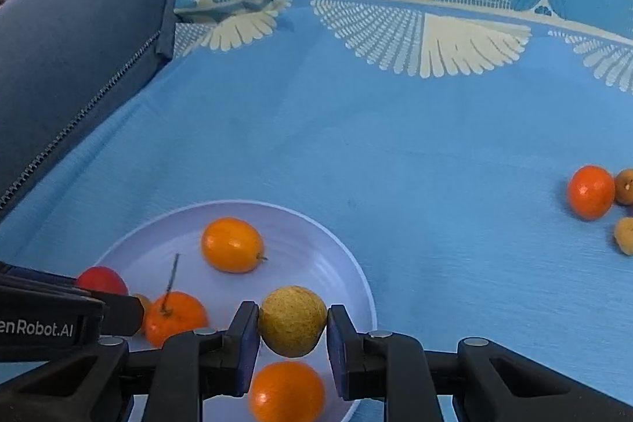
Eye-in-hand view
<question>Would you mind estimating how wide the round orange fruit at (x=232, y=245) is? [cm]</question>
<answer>To grasp the round orange fruit at (x=232, y=245), the gripper must open about 3.9 centimeters.</answer>
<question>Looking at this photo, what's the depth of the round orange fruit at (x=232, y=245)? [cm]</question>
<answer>The round orange fruit at (x=232, y=245) is at a depth of 26.0 centimeters.</answer>
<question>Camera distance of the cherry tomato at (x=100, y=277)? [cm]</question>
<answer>The distance between the lens and the cherry tomato at (x=100, y=277) is 18.6 centimeters.</answer>
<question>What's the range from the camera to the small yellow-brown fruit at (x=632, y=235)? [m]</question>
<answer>Relative to the camera, the small yellow-brown fruit at (x=632, y=235) sits at a depth of 0.220 meters.</answer>
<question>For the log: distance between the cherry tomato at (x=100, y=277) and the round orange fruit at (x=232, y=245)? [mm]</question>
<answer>Going straight from the cherry tomato at (x=100, y=277) to the round orange fruit at (x=232, y=245) covers 91 millimeters.</answer>
